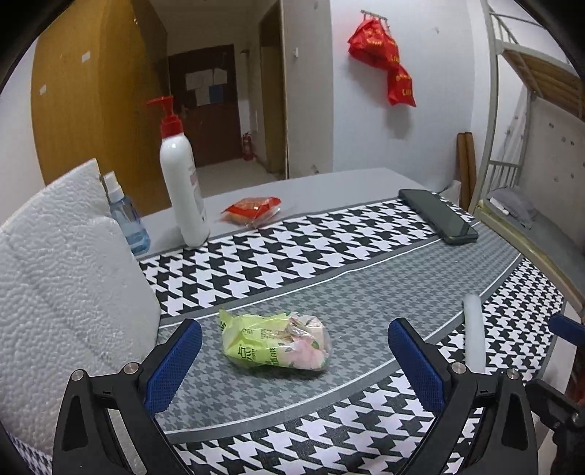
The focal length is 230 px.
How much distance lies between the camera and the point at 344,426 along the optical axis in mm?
118

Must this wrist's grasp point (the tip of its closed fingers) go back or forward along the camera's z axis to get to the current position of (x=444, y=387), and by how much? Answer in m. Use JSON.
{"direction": "back", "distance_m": 0.075}

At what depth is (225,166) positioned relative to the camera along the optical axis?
10.543 feet

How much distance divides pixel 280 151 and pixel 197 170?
60.22 inches

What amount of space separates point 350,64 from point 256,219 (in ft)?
4.102

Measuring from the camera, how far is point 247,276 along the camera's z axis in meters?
0.241

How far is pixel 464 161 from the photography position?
5.069 feet

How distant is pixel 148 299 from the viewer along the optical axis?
17.6 cm

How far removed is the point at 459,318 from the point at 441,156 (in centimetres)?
198.9

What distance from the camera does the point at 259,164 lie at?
3.147 meters

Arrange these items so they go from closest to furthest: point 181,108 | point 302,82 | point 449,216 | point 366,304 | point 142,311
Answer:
1. point 142,311
2. point 366,304
3. point 449,216
4. point 302,82
5. point 181,108

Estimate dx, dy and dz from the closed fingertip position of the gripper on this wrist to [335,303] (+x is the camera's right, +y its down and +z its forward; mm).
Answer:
(39, 11, 76)

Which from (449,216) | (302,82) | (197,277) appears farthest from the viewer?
(302,82)

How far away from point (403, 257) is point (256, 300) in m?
0.179

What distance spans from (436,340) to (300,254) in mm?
177

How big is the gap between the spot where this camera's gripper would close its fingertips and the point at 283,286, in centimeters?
9.7

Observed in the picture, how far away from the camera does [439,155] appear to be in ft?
4.978

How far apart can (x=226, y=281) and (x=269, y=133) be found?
104.39 inches

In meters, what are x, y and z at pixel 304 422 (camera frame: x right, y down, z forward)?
(0.007, 0.116, 0.123)

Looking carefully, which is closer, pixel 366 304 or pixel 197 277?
pixel 366 304

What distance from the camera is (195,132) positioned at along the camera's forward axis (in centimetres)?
296.2

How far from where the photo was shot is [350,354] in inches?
6.46

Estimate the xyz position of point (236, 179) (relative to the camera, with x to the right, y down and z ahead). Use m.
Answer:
(-0.739, -0.956, 2.686)

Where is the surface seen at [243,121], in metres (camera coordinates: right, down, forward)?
(-0.831, -2.171, 3.151)

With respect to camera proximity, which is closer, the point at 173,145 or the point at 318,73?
the point at 173,145

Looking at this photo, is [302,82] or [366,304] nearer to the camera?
[366,304]

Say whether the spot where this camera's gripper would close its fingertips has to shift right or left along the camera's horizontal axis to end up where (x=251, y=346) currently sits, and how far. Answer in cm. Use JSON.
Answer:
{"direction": "left", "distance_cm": 2.8}
